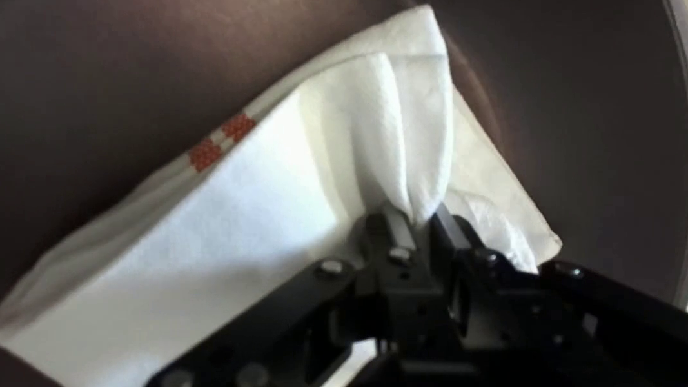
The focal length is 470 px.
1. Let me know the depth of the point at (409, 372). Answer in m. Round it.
approx. 0.08 metres
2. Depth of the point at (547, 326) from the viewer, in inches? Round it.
approx. 4 inches
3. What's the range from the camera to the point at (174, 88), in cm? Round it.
approx. 15 centimetres
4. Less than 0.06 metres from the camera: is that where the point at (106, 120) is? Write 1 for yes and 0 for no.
0
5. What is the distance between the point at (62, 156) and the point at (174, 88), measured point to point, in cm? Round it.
approx. 4 centimetres
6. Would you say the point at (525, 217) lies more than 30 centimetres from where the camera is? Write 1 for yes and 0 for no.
0
